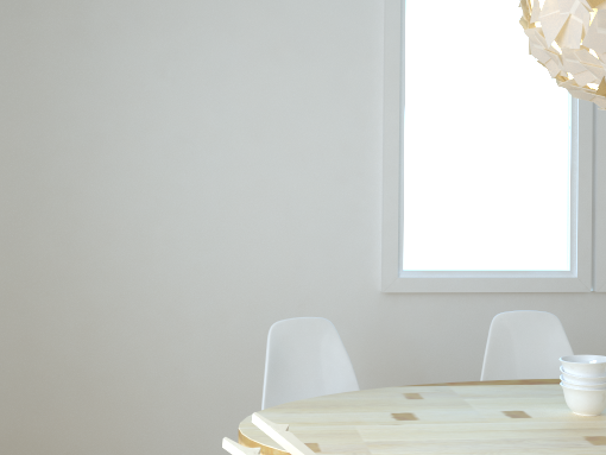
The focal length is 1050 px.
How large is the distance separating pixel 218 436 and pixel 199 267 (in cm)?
72

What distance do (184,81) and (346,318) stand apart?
4.04ft

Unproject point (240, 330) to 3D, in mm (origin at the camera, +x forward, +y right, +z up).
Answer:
(4526, -264, -437)

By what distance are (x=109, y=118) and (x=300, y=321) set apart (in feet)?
4.34

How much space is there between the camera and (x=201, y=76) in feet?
14.6

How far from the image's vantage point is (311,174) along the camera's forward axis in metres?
4.52

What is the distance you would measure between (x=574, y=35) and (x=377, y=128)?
6.23ft

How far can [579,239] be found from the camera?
4.60 metres

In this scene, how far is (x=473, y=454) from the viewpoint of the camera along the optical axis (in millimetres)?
2604

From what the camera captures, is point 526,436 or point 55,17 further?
point 55,17

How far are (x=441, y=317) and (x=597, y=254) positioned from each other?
74 centimetres

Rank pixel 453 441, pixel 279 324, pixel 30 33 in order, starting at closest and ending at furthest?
pixel 453 441, pixel 279 324, pixel 30 33

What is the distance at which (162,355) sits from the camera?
450cm

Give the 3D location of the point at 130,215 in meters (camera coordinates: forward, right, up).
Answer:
(4.45, -0.73, 0.05)

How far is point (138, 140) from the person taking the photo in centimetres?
444

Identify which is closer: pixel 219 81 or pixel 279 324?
pixel 279 324

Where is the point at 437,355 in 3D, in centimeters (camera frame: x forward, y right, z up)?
(461, 59, -56)

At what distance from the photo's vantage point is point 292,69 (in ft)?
14.7

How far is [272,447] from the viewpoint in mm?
2665

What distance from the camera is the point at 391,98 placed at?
177 inches

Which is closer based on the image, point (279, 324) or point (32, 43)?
point (279, 324)

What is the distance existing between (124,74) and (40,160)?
1.64 feet

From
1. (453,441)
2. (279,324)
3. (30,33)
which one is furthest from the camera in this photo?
(30,33)
